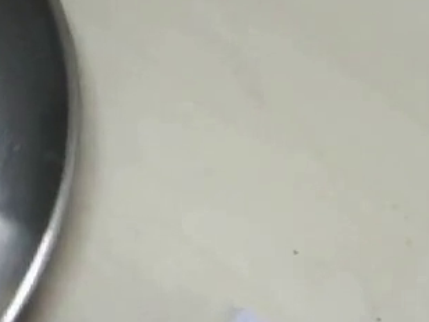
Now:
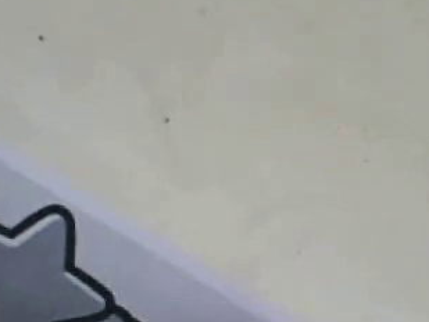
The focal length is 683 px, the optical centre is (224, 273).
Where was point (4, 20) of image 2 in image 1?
[272, 237]
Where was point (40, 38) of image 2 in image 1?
[295, 251]
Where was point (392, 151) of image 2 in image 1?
out of view
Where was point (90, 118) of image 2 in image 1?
[325, 314]
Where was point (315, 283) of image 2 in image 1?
out of view
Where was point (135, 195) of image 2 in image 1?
out of view
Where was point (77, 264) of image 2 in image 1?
out of view
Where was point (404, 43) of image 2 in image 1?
out of view
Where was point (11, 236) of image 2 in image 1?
out of view
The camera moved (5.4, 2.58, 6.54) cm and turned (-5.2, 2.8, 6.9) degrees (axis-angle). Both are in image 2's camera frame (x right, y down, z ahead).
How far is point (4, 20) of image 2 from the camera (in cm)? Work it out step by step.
Same point in image 1: (272, 237)
Lens distortion: small
Corrected for the turn = (272, 237) rotated by (5.2, -2.8, -6.9) degrees = (230, 171)
Shift in x = 230 - 4 = 226 px
Pixels from centre = 230 - 224 = 6 px
Depth = (focal length * move right - pixels from centre * move ahead) / shift = (683 * 5.4 - 6 * 6.54) / 226 = (3688.2 - 39.24) / 226 = 3648.96 / 226 = 16.1 cm
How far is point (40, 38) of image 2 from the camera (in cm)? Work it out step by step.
Same point in image 1: (295, 251)
Lens distortion: small
Corrected for the turn = (295, 251) rotated by (5.2, -2.8, -6.9) degrees = (255, 183)
Shift in x = 255 - 40 = 215 px
Pixels from centre = 255 - 224 = 31 px
Depth = (focal length * move right - pixels from centre * move ahead) / shift = (683 * 5.4 - 31 * 6.54) / 215 = (3688.2 - 202.74) / 215 = 3485.46 / 215 = 16.2 cm
